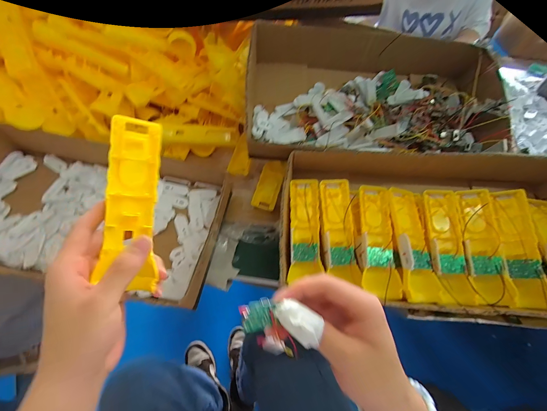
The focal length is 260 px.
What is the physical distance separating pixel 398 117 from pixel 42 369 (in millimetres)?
545

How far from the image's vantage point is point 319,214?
0.38m

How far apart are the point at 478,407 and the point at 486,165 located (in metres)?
1.29

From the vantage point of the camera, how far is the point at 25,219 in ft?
1.39

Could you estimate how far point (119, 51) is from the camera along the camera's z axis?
490mm

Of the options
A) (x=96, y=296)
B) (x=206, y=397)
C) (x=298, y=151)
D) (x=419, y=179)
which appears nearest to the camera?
(x=96, y=296)

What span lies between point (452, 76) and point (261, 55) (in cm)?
37.7

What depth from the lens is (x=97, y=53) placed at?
0.49 meters

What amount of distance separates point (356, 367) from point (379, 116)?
382 mm

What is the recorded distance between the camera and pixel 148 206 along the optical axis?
24.9 centimetres

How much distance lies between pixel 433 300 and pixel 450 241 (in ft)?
0.29

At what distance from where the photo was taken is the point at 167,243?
16.31 inches

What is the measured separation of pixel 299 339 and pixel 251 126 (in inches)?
14.17

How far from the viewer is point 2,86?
44.2cm

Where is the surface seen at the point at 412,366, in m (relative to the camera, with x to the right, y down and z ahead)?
(0.673, 0.776, 1.247)

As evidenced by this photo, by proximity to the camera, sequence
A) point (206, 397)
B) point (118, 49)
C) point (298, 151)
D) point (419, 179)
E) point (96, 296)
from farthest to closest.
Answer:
point (206, 397) > point (118, 49) > point (419, 179) > point (298, 151) > point (96, 296)

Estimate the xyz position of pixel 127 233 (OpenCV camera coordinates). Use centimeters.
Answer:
(-14.1, 2.7, 24.7)

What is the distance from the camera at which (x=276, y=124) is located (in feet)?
1.49

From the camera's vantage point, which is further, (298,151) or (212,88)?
(212,88)

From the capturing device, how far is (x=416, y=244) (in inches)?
14.03

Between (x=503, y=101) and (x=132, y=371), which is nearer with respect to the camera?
(x=503, y=101)

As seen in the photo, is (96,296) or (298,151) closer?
(96,296)

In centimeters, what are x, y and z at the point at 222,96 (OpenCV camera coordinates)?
(-10.7, -22.8, 54.0)
